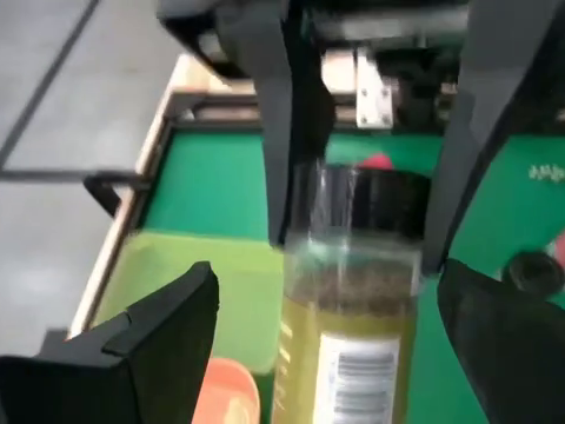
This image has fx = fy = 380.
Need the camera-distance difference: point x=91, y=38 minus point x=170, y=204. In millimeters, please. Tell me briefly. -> The difference in camera distance, point x=91, y=38 minus point x=170, y=204, is 1736 mm.
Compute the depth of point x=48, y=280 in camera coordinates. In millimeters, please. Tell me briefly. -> Point x=48, y=280 lies at roughly 1418 mm from the camera.
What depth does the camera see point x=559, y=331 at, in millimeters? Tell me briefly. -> Point x=559, y=331 sits 63 mm from the camera.
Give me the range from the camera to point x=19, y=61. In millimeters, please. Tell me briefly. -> From the viewpoint of this photo, point x=19, y=61 is 2205 mm away.
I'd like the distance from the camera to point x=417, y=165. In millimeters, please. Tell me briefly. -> Looking through the camera, point x=417, y=165 is about 509 mm away.
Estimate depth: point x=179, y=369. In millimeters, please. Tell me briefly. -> Along the camera's viewing axis, point x=179, y=369 is 78 mm out.
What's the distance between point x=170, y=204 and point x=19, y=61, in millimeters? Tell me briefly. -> Measured in 3D, the distance from point x=170, y=204 to point x=19, y=61 is 2320 mm.
